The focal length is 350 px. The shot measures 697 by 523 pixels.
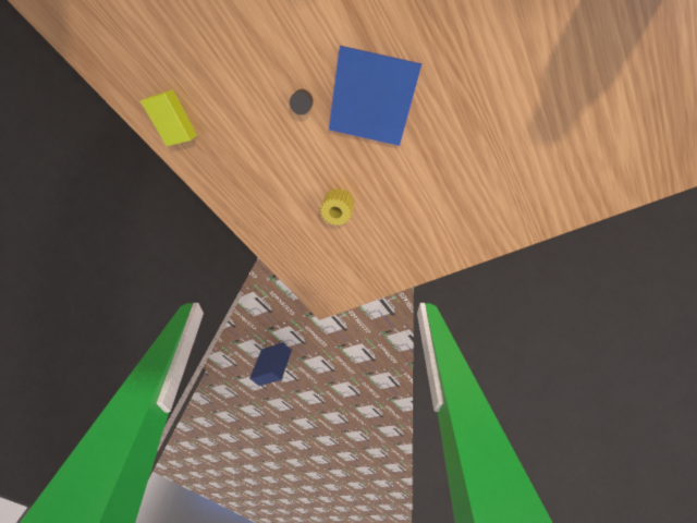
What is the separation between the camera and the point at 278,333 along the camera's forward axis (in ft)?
6.544

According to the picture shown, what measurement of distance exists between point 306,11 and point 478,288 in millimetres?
654

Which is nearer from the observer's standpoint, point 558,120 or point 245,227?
point 558,120

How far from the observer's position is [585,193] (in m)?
0.318

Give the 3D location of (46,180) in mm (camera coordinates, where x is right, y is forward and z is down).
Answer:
(-464, 534, -125)

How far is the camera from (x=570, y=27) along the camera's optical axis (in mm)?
245

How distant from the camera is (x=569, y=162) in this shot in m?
0.303

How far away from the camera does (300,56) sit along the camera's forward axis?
0.923ft

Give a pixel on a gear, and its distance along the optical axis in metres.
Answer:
(337, 201), 0.336 metres

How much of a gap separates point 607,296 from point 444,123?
19.58 inches

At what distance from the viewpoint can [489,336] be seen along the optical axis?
0.671m

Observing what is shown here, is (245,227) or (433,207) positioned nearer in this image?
(433,207)

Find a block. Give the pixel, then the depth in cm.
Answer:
(169,118), 31.6 cm

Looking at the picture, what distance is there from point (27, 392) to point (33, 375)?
0.069ft

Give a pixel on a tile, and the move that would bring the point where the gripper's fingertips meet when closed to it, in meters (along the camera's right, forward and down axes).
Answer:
(373, 95), offset (0.032, 0.181, -0.151)

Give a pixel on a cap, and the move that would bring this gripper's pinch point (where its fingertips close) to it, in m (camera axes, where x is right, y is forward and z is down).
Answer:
(301,101), offset (-0.028, 0.188, -0.148)

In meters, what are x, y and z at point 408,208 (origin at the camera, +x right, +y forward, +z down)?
(0.062, 0.355, -0.054)

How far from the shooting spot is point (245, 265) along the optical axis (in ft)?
2.709

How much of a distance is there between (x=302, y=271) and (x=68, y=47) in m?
0.303

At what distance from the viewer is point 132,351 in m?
0.548

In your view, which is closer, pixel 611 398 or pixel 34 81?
pixel 611 398
